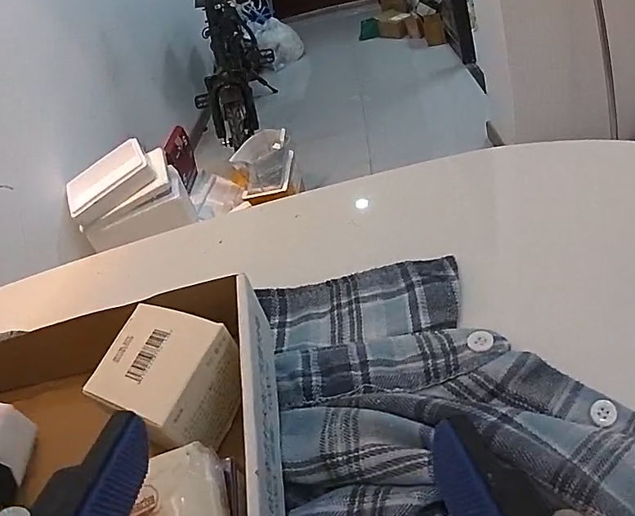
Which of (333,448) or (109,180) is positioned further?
(109,180)

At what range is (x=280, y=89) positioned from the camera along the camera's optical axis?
2.579m

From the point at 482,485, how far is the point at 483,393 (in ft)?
0.404

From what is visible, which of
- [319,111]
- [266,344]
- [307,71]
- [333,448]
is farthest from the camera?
[307,71]

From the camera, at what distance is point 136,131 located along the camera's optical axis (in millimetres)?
1784

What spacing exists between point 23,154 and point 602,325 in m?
1.327

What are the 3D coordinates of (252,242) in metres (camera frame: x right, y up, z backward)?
(-0.043, 0.010, -0.337)

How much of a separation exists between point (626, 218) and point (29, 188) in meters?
1.289

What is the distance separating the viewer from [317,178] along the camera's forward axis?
1826 millimetres

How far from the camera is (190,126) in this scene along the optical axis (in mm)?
2282

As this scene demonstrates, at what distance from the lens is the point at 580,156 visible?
31.7 centimetres

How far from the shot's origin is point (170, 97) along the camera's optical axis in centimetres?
214.8

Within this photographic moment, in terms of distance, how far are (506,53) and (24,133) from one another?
1.305 metres

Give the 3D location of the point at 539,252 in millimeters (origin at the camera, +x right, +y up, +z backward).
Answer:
(125, 4, -263)

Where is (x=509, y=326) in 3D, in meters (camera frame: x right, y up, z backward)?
(0.095, -0.033, -0.233)

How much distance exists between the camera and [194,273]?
12.99 inches

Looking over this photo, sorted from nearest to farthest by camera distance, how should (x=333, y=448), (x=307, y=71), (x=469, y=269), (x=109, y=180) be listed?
1. (x=333, y=448)
2. (x=469, y=269)
3. (x=109, y=180)
4. (x=307, y=71)

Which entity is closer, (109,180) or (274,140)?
(109,180)

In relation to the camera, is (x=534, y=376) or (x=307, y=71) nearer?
(x=534, y=376)

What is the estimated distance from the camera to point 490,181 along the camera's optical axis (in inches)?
12.65

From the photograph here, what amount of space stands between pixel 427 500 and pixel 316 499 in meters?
0.045

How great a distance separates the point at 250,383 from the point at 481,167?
23.6cm

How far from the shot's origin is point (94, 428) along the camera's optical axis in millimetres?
231
